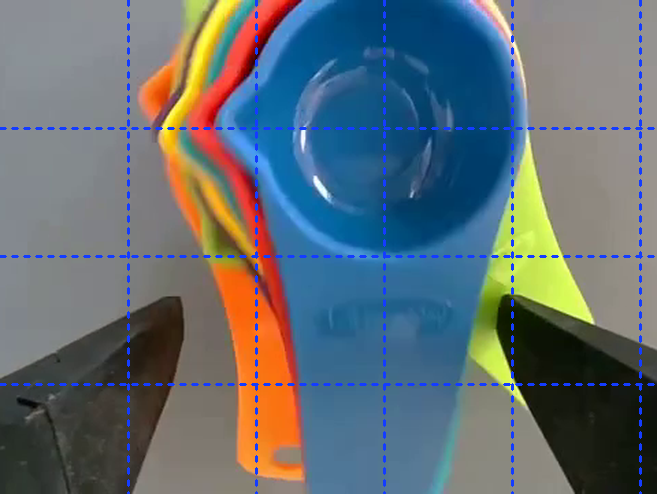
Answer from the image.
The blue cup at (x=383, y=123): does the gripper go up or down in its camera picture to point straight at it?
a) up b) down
a)
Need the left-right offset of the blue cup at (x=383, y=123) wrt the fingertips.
Right 0.2 inches
